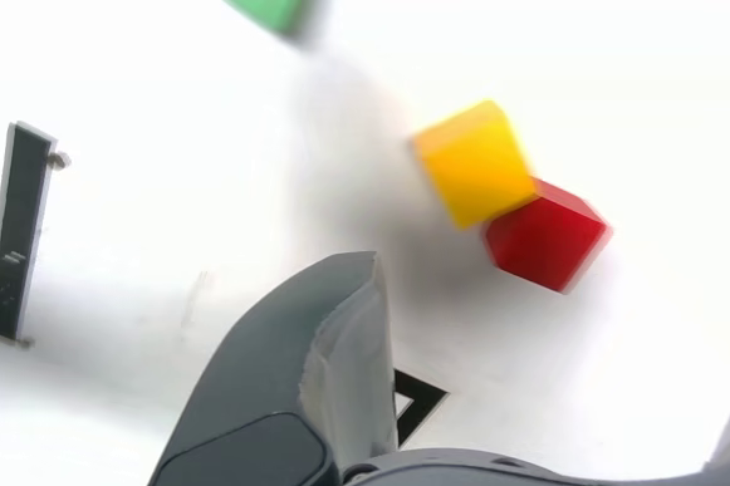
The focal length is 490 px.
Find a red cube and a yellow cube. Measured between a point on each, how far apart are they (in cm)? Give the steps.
Red cube: pixel (548, 239), depth ≈ 22.8 cm
Yellow cube: pixel (470, 153), depth ≈ 20.8 cm
Offset in the image plane ≈ 5.2 cm
Depth offset = 22.8 - 20.8 = 2.0 cm
Distance = √(offset in the image plane² + depth offset²) = √(5.2² + 2.0²) = 5.6 cm
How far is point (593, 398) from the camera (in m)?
0.336
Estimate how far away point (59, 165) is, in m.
0.254
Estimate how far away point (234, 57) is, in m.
0.225
